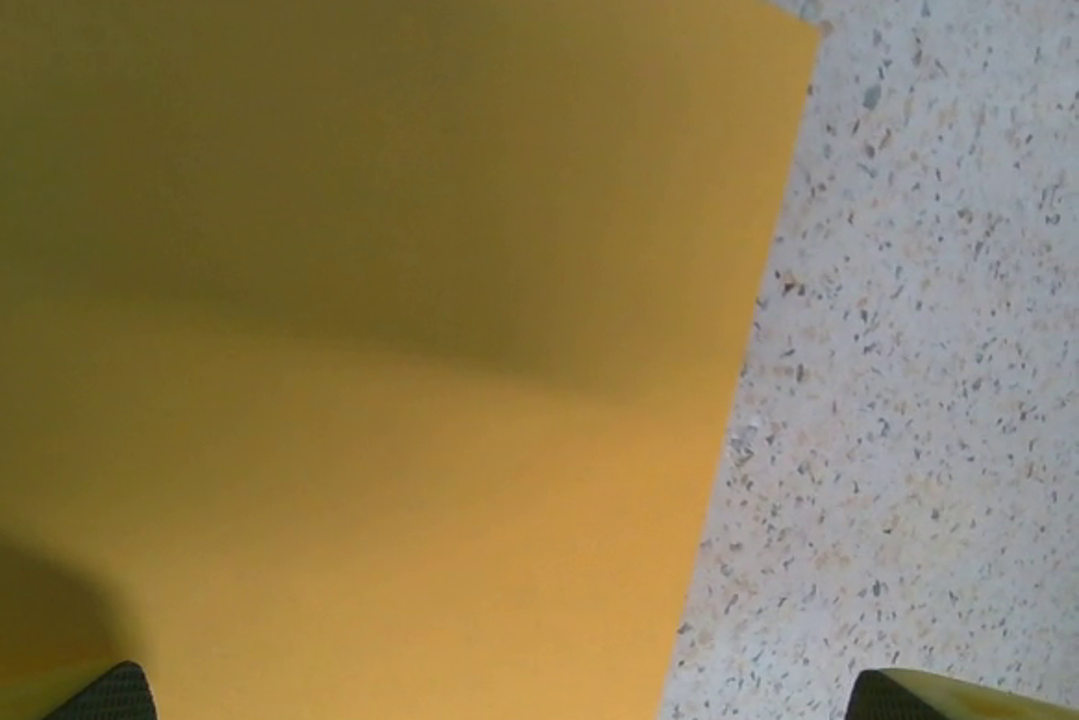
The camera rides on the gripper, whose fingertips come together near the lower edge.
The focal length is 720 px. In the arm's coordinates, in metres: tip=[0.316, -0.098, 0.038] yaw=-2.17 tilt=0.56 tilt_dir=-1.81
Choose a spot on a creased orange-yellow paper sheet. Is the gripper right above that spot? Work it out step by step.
Creased orange-yellow paper sheet: at (324, 315)
Going straight down, the gripper lands at: (407, 603)
Gap right in the image ≈ -0.011 m
Gap up in the image ≈ 0.047 m
Image right, in the arm's axes = (cos(yaw), sin(yaw)) = (cos(-2.17), sin(-2.17)) = (-0.564, -0.826)
Image up, in the arm's axes = (-sin(yaw), cos(yaw)) = (0.826, -0.564)
Move = gap right × image right + gap up × image up = -0.011 × (-0.564, -0.826) + 0.047 × (0.826, -0.564) = (0.045, -0.017) m
Target = tip + move = (0.316, -0.098) + (0.045, -0.017) = (0.361, -0.115) m
Length of the move = √(0.045² + (-0.017)²) = 0.048 m
Lined up (within 0.02 m)? 0.048 ≥ 0.02, so no
